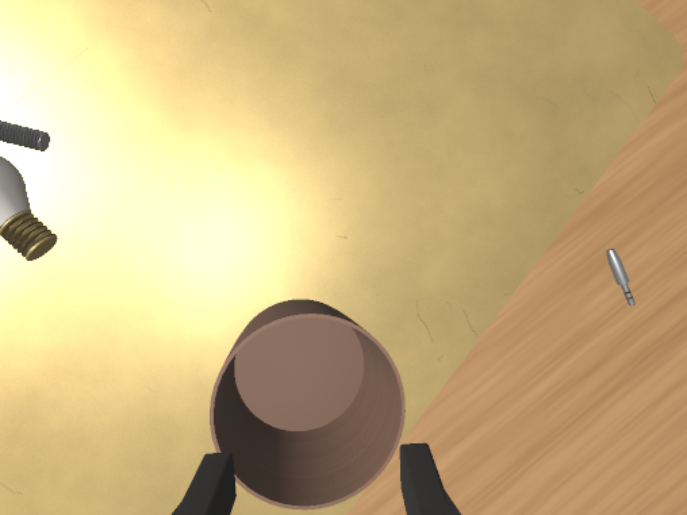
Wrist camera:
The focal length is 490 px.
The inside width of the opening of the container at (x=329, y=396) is 0.07m.
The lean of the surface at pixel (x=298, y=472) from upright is 0 deg.
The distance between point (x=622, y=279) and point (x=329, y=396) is 0.18m.
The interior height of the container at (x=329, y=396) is 0.08m.
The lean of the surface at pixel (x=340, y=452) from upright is 1 deg.
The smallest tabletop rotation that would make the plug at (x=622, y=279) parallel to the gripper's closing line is 69 deg.
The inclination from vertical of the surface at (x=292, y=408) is 90 deg.
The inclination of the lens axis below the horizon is 82 deg.
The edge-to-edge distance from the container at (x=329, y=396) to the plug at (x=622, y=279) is 0.15m.
